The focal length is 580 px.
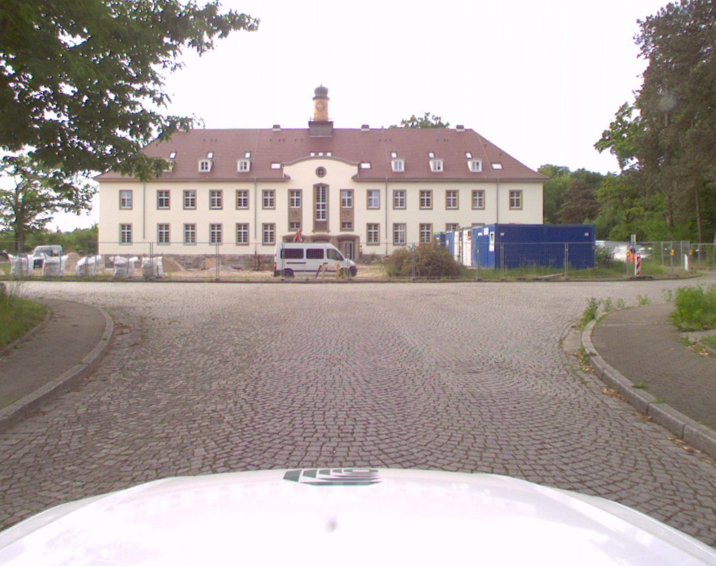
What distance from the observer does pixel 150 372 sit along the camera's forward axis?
756 centimetres

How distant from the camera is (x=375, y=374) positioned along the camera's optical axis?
7214 mm

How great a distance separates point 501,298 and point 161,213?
52.3 m

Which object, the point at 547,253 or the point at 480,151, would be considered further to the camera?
the point at 480,151

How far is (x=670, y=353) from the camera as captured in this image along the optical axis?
8612mm

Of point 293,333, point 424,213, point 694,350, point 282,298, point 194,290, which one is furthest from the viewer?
point 424,213

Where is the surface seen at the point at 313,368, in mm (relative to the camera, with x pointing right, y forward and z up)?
(-590, 7473, -1061)

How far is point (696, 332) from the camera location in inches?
389

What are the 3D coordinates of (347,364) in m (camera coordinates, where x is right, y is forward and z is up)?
(-0.17, 7.80, -1.05)

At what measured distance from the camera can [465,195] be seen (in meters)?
65.7

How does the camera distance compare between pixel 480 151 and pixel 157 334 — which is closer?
pixel 157 334

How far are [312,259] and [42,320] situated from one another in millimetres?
25619

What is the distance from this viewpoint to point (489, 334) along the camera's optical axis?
11099 mm

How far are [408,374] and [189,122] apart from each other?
7908 millimetres

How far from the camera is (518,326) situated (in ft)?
40.2

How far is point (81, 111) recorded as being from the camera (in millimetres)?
10650

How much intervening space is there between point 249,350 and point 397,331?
3.02 meters

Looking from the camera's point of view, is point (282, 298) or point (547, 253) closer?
point (282, 298)

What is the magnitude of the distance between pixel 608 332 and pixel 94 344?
8891 mm

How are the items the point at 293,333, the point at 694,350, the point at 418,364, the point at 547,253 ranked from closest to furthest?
the point at 418,364 → the point at 694,350 → the point at 293,333 → the point at 547,253

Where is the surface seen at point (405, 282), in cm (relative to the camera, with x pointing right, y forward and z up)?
(211, 2671, 5)

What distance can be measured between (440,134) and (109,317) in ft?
209

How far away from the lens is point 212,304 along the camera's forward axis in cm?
1659
